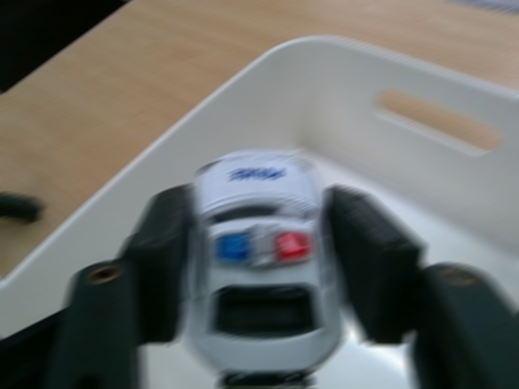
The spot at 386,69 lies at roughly 21 cm from the camera.
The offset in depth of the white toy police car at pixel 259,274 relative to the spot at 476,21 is -28 cm.
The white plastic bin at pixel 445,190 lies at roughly 24 cm from the camera.
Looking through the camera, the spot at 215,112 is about 21 cm away.
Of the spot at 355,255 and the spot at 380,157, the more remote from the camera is the spot at 380,157.
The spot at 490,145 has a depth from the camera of 28 cm.
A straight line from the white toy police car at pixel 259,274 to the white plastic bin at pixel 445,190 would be 20 cm long.
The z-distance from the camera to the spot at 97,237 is 18 cm.
